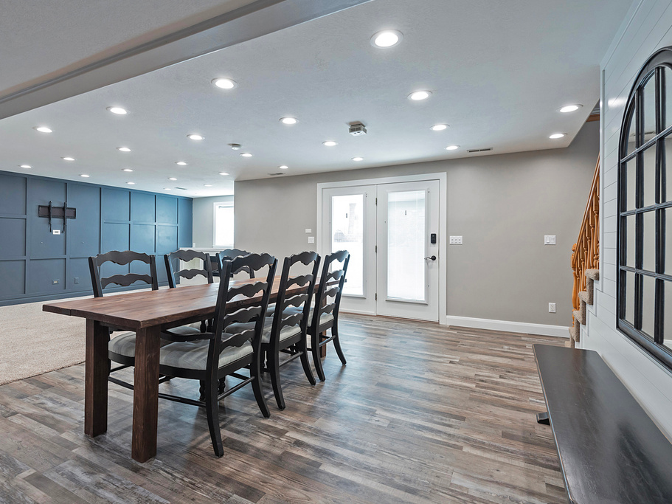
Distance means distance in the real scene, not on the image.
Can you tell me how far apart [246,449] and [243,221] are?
499cm

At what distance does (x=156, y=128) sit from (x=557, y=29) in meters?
3.34

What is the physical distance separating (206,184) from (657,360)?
706 centimetres

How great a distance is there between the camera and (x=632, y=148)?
164 cm

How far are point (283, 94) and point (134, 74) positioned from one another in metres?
1.01

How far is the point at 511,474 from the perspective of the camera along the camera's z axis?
5.62 ft

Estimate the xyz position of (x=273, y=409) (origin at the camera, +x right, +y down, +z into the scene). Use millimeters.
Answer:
(-412, 1027, 2346)

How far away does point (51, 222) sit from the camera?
658 centimetres

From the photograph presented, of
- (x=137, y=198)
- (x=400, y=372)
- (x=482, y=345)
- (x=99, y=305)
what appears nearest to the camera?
(x=99, y=305)

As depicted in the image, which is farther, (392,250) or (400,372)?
(392,250)

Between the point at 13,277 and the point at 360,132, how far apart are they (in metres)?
6.56

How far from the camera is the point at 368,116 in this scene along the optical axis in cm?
318

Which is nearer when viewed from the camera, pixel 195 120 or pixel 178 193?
pixel 195 120

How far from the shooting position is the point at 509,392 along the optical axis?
2664mm

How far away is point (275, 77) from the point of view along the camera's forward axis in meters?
2.41

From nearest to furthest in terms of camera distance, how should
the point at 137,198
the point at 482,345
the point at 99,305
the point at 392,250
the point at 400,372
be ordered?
the point at 99,305, the point at 400,372, the point at 482,345, the point at 392,250, the point at 137,198

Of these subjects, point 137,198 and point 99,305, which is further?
point 137,198

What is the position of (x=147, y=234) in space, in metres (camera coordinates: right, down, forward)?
(-4.35, -0.41, 8.23)

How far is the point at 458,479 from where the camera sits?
5.52 feet

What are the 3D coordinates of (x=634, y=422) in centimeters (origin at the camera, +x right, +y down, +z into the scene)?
(112, 64, 136)

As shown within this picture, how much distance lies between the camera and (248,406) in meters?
2.39

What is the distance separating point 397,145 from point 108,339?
3.37 m

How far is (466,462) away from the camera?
1811 millimetres
